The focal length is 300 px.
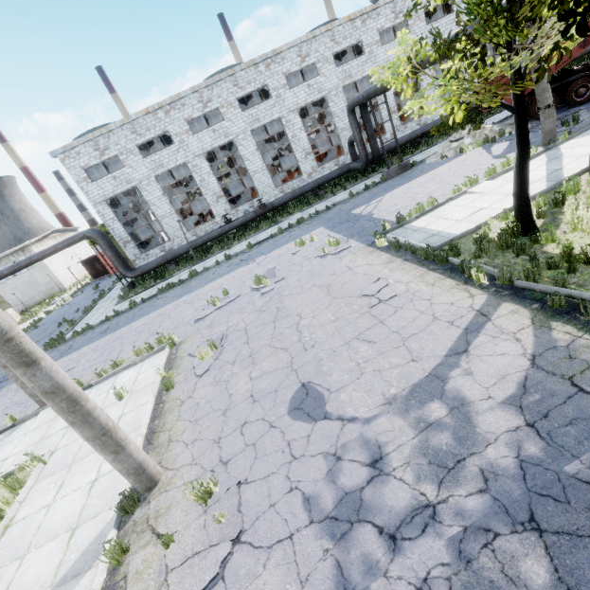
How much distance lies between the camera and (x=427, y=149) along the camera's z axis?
927 inches

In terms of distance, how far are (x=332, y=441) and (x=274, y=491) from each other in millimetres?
1175

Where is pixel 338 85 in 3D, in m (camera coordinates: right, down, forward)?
(3.82, -18.27, 26.57)

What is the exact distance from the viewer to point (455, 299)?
678 cm

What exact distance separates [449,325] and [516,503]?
11.0ft

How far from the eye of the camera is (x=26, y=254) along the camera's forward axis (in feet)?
142

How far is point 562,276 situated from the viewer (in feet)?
18.5

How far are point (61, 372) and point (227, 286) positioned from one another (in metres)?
9.99

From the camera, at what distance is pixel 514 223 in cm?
846

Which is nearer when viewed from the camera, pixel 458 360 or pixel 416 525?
pixel 416 525

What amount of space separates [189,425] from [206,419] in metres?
0.44

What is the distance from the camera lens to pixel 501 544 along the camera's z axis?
10.3ft

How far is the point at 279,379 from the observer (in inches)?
273

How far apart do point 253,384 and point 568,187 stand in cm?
1014

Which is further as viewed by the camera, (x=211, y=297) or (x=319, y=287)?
(x=211, y=297)

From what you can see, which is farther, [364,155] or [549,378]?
[364,155]

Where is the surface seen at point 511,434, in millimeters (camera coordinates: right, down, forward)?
(2855, 1834, 3971)

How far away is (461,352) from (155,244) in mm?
39153

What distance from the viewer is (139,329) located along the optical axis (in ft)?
48.1

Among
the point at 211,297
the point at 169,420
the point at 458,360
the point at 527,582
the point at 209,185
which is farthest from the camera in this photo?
the point at 209,185

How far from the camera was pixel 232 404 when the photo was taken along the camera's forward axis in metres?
6.86

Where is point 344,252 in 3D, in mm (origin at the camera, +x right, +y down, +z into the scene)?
(1974, -1694, 12107)

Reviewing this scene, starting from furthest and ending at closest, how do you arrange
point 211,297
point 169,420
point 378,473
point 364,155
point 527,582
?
point 364,155 > point 211,297 > point 169,420 > point 378,473 > point 527,582
